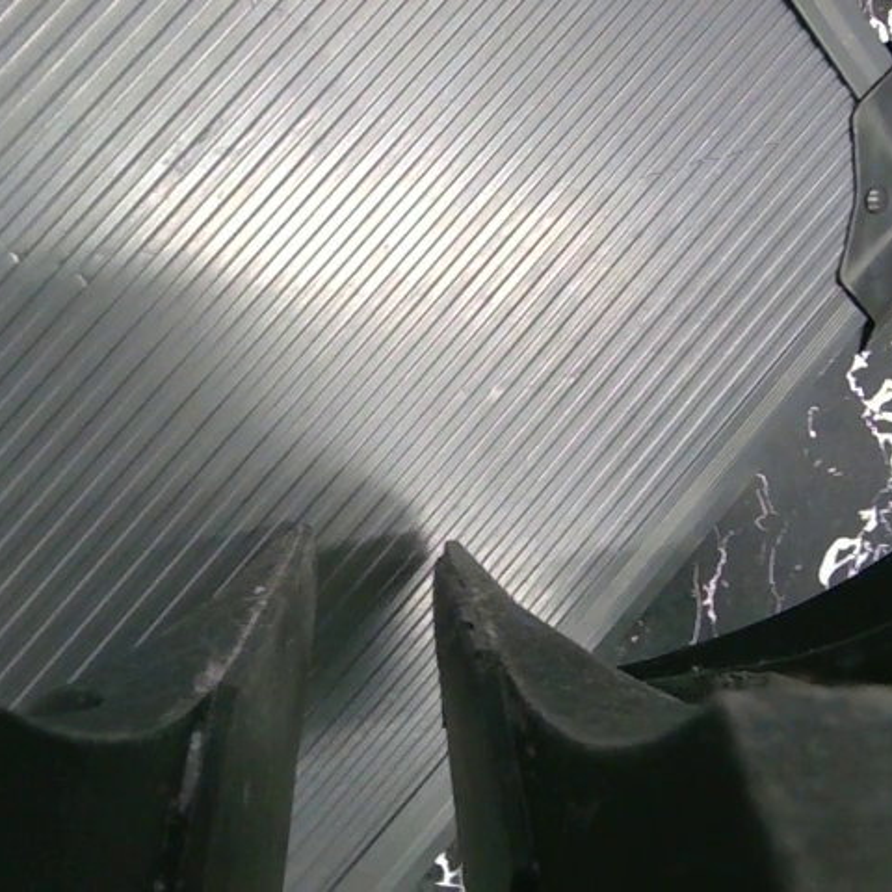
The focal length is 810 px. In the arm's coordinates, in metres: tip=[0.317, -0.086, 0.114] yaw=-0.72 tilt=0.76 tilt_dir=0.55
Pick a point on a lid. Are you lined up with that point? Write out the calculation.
Lid: at (164, 242)
Going straight down, the gripper lands at: (360, 543)
Error right in the picture ≈ -0.034 m
Error up in the picture ≈ 0.055 m
Picture right, in the arm's axes = (cos(yaw), sin(yaw)) = (cos(-0.72), sin(-0.72)) = (0.752, -0.659)
Picture up, in the arm's axes = (-sin(yaw), cos(yaw)) = (0.659, 0.752)
Move = error right * picture right + error up * picture up = -0.034 * (0.752, -0.659) + 0.055 * (0.659, 0.752) = (0.011, 0.064) m
Goal = tip + move = (0.317, -0.086) + (0.011, 0.064) = (0.328, -0.022) m
Distance to move = sqrt(0.011^2 + 0.064^2) = 0.065 m
Lined up (within 0.02 m)? 0.065 >= 0.02, so no
